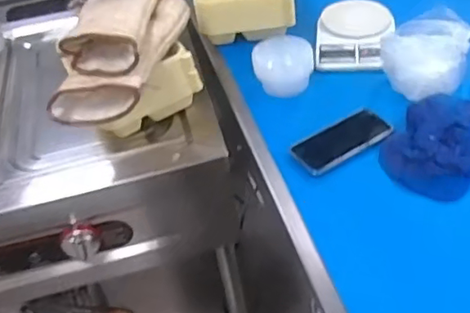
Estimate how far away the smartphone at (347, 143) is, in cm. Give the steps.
Opposite edges: (298, 164), (383, 119)
Actual size across the line of sight ~ 14.7 cm
Size in the image = sqrt((383 - 298)**2 + (164 - 119)**2) = 96 px
Focal length ~ 580 px
Distance = focal length * actual size / size in the image = 580 * 14.7 / 96 = 88.8 cm
